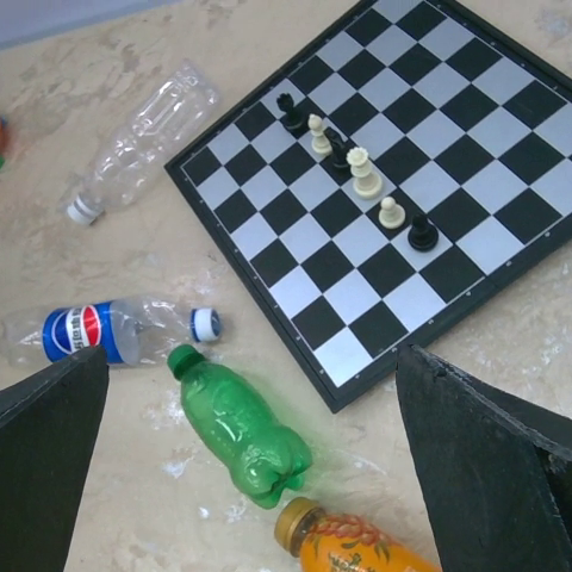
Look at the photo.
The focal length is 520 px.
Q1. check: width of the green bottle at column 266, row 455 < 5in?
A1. Yes.

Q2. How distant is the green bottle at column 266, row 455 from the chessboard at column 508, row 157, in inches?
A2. About 11.9in apart.

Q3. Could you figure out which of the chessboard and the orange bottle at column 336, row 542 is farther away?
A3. The chessboard, it's more distant.

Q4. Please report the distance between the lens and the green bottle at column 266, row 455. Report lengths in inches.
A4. Depth: 14.6in.

